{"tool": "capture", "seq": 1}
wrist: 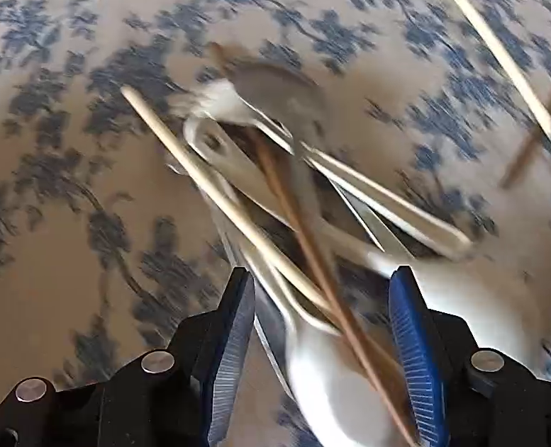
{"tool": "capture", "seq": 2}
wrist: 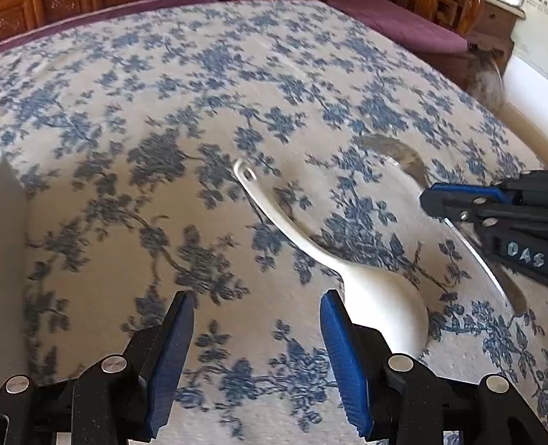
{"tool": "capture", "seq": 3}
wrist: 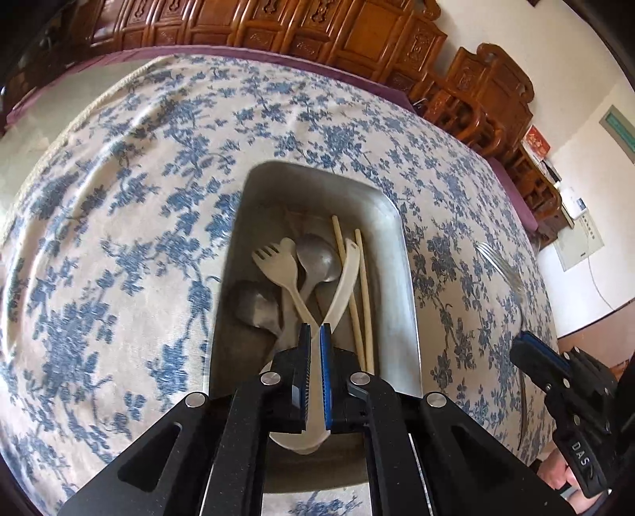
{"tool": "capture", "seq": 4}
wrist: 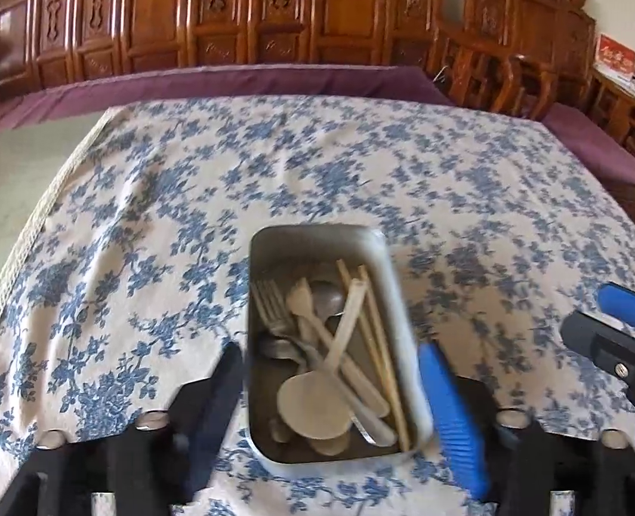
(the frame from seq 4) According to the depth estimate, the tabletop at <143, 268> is 35 cm from the camera.
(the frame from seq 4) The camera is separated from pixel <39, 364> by 26 cm.
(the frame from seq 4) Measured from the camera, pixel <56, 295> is 32 cm away.
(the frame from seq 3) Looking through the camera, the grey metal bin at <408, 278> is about 16 cm away.
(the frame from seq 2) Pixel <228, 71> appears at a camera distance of 36 cm.
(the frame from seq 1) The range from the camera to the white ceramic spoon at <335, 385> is 13 cm.
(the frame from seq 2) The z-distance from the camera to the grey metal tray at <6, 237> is 16 cm.
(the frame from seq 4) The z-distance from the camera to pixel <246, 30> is 109 cm.
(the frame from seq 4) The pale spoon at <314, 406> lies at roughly 24 cm from the camera.
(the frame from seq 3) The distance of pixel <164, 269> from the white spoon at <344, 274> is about 14 cm.
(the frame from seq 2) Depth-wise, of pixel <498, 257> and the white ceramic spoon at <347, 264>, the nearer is pixel <498, 257>.
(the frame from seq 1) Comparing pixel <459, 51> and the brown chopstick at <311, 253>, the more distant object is pixel <459, 51>.
